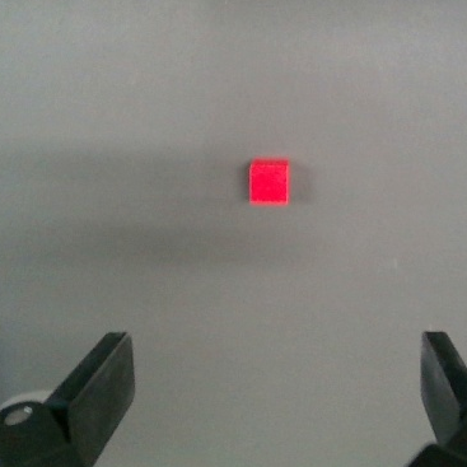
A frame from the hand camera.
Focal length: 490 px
Q1. Estimate how much forward motion is left before the fingertips draw even with the red cube. Tell me briefly.
A1. Roughly 313 mm ahead of the tips.

Q2. Teleop question: on the wrist feed, do I drive up or down to aim at the red cube? Tell me briefly.
A2. Up, in the camera frame.

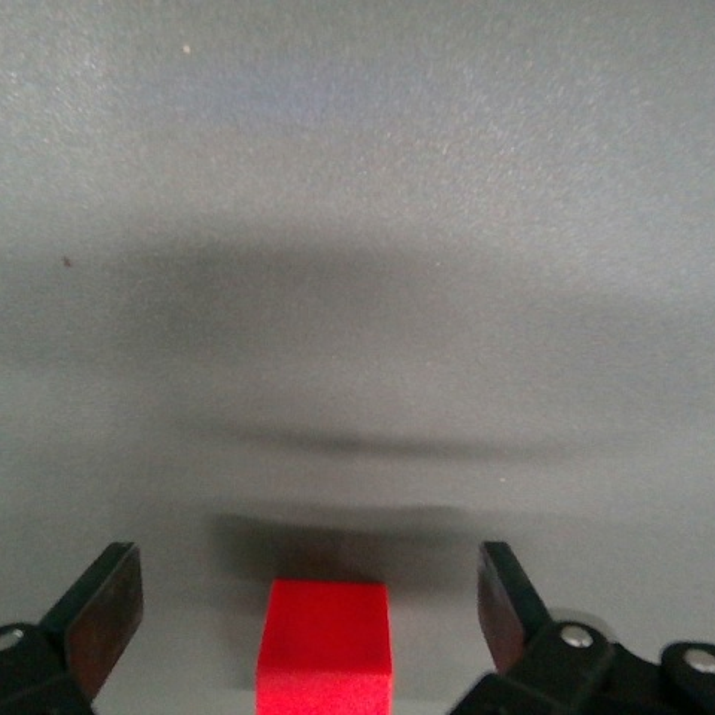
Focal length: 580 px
Q3. Teleop question: on the wrist feed, do I drive up or down to aim at the red cube? Tell me briefly.
A3. Down, in the camera frame.

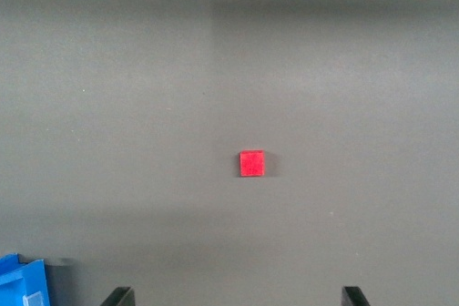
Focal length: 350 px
Q4. Teleop question: on the wrist feed, do I drive up or down to aim at the red cube? Tell me briefly.
A4. Up, in the camera frame.

